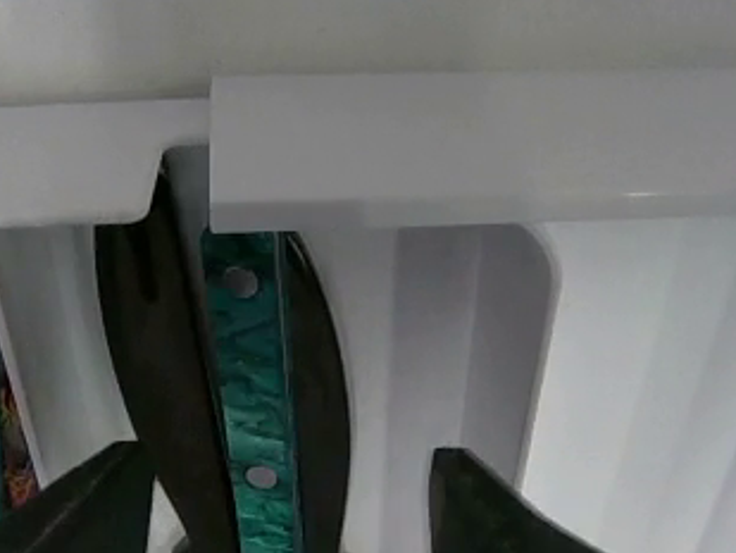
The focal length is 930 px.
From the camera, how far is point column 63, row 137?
Roughly 14 cm
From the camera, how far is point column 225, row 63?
Roughly 15 cm
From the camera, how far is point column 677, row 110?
Roughly 15 cm
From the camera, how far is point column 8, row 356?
Roughly 14 cm
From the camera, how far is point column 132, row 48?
Roughly 15 cm
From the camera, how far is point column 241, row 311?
Roughly 15 cm
